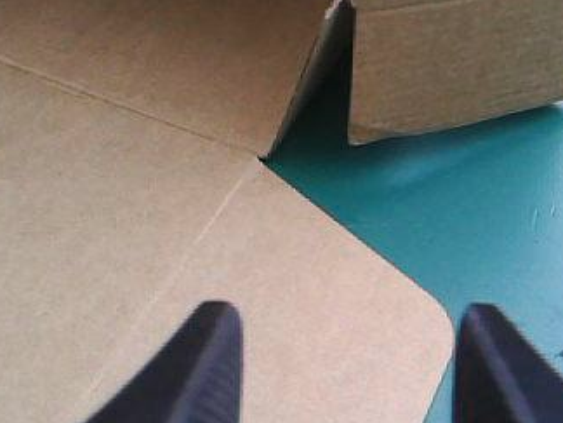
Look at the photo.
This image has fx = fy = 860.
From the lens, the lid @ (11,265) is about 311 millimetres away.
Relative to the camera, pixel (334,192) sits at a depth of 322 millimetres.
Pixel (192,343) sits 106 millimetres from the camera.
Between pixel (165,136) and pixel (443,302), the nearer to the camera turns out to be pixel (443,302).
Between pixel (473,375) and pixel (450,242), the one that comes first in depth is pixel (473,375).
Pixel (119,322) lies at roughly 295 millimetres from the camera.
